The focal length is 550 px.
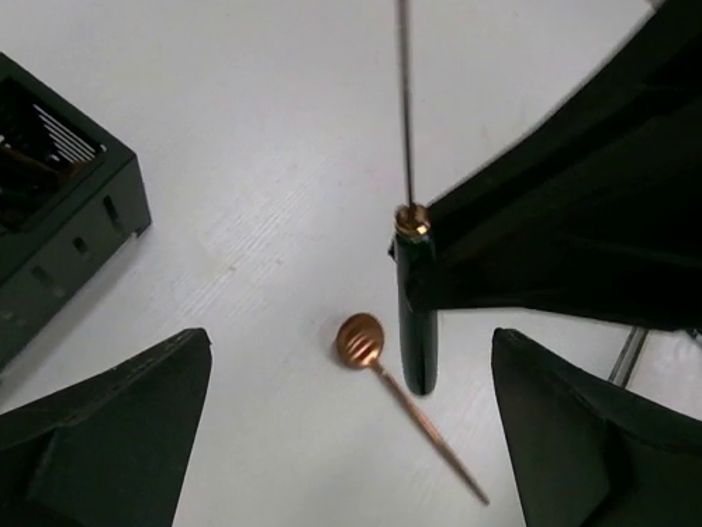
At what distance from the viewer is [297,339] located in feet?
1.59

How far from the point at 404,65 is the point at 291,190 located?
0.623ft

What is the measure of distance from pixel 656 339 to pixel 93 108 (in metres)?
0.60

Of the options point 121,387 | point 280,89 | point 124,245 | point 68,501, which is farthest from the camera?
point 280,89

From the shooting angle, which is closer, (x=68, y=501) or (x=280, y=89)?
(x=68, y=501)

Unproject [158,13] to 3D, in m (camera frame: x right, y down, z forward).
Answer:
(-0.185, -0.241, 0.540)

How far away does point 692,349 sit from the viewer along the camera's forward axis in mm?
587

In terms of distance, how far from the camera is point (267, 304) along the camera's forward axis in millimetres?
486

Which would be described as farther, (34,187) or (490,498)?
(490,498)

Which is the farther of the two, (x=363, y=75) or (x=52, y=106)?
(x=363, y=75)

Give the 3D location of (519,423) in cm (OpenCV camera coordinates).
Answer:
(3.7, 3.6, 12.0)

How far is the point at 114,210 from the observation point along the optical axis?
393 millimetres

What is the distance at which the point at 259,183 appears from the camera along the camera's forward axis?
51.7 centimetres

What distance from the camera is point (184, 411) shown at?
131 millimetres

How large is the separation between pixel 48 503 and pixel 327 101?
1.713 feet

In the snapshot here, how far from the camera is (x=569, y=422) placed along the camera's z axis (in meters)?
0.09

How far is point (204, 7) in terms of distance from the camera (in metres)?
0.56

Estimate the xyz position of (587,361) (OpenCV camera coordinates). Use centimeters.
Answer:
(24.2, 10.1, 55.2)

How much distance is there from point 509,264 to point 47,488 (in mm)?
105

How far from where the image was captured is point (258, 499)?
0.44 m

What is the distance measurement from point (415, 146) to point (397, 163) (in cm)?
3.0

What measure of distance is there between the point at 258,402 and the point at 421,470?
0.16 metres

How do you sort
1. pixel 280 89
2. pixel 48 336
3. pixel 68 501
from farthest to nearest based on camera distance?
pixel 280 89 > pixel 48 336 > pixel 68 501
